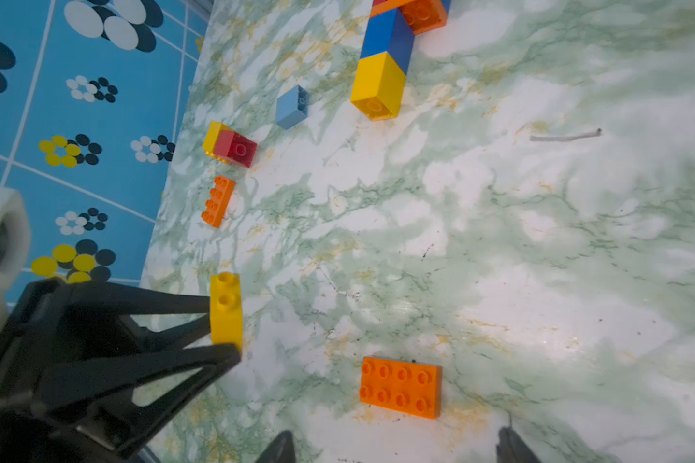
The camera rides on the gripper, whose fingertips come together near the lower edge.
What is the distance between the camera and the orange plate near (401, 387)? Tell me briefly.
=> Its depth is about 22.7 cm.
